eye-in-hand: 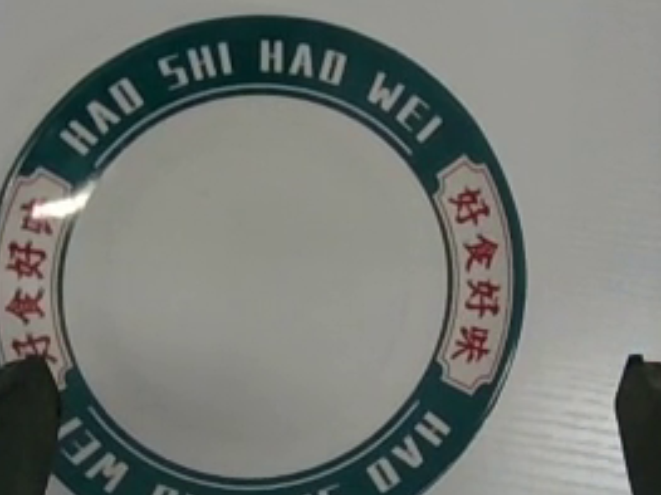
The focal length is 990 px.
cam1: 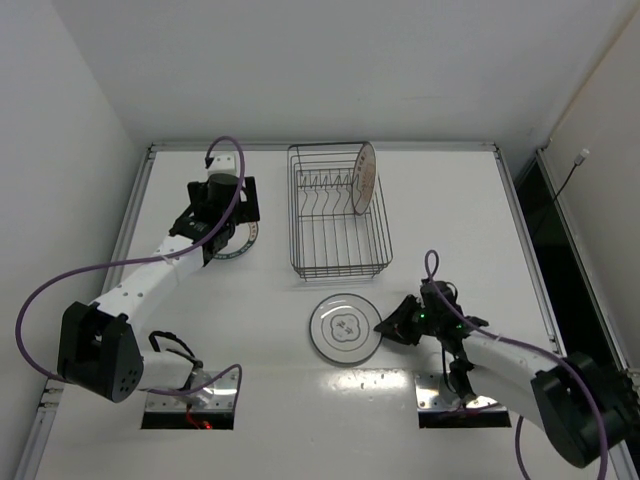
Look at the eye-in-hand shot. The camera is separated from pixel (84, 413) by 13.0 inches.
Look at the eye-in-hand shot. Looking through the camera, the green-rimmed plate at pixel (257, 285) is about 13.3 inches away.
